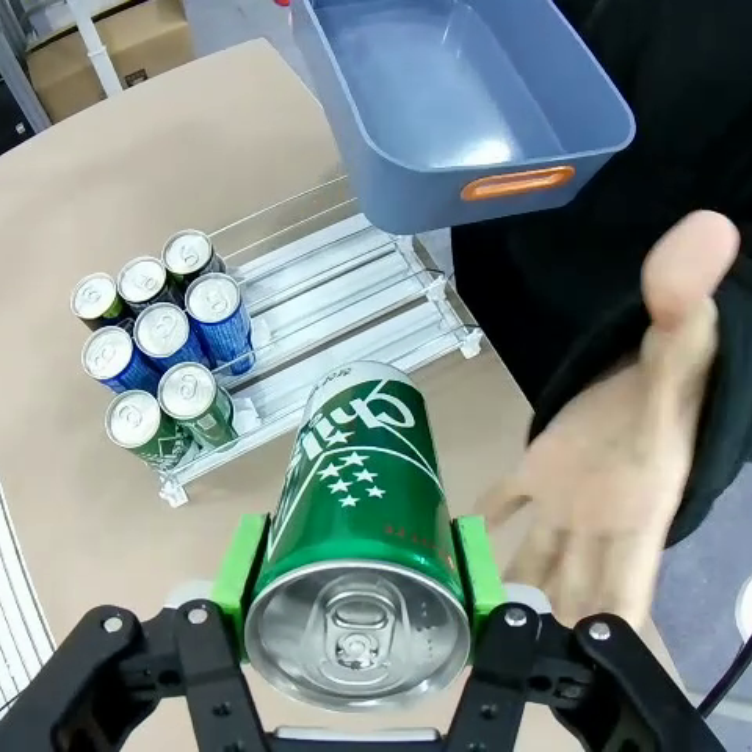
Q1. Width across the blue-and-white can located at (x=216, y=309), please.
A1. 2.0 inches

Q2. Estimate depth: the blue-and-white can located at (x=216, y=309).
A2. 19.7 inches

